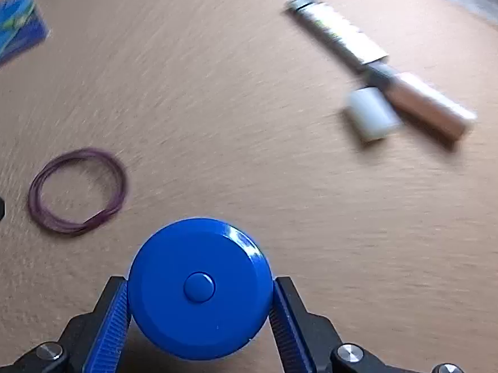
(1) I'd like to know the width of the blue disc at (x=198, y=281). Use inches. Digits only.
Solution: 1.9
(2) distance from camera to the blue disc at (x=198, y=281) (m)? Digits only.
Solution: 0.111
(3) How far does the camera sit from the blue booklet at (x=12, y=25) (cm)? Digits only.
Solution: 24.9
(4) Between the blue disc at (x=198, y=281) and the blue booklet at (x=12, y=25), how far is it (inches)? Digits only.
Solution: 10.9
